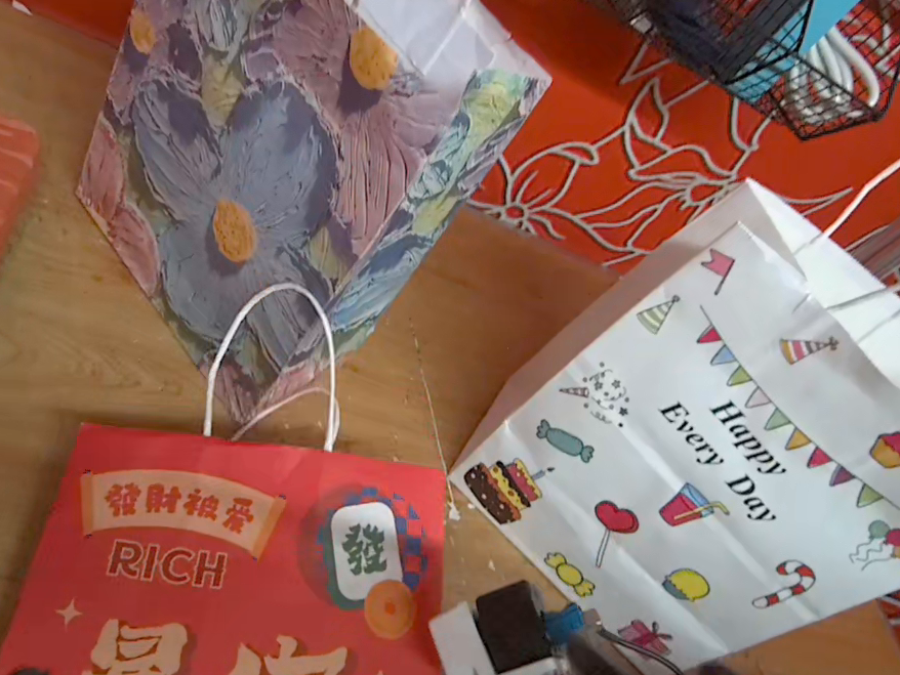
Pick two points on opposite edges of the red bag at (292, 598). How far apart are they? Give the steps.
True span ≈ 20.5 cm
Opposite edges: (21, 592), (441, 602)
Span in the image = √((441 - 21)² + (602 - 592)²) = 420 px
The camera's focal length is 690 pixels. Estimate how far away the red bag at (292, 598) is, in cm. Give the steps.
Depth = focal length · true span / span in the image = 690 · 20.5 / 420 = 33.7 cm
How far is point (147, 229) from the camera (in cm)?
46.3
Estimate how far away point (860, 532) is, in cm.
39.5
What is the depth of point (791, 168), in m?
0.81
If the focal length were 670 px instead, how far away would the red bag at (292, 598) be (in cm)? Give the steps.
Depth = focal length · true span / span in the image = 670 · 20.5 / 420 = 32.7 cm
